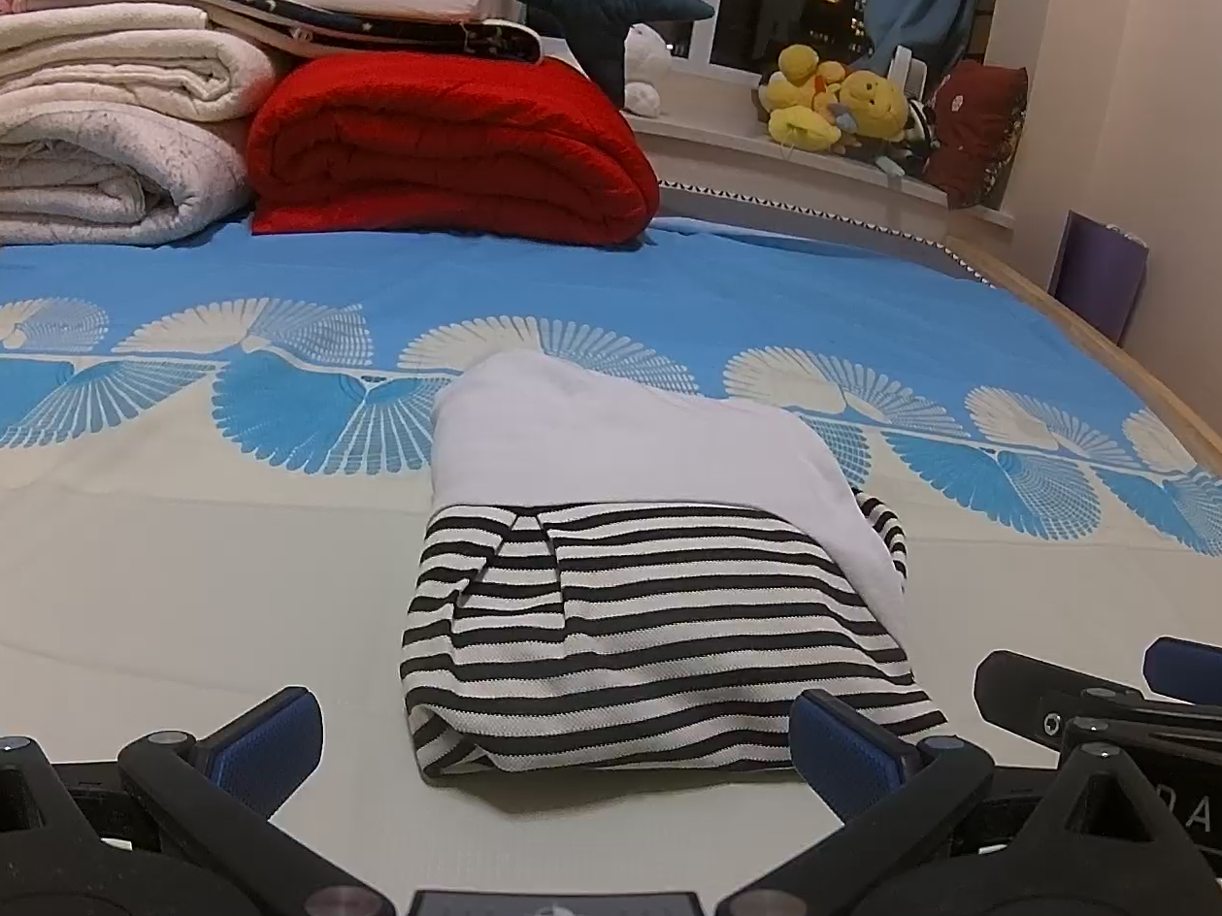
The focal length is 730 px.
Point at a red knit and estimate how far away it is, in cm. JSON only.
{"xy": [362, 138], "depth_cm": 82.2}
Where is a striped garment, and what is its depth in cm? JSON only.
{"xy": [582, 633], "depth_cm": 29.9}
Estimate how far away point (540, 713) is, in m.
0.285
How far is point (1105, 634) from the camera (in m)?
0.432
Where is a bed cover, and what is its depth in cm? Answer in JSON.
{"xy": [108, 497], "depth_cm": 42.3}
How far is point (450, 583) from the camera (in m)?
0.327
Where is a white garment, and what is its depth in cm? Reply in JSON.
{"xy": [529, 431], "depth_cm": 40.1}
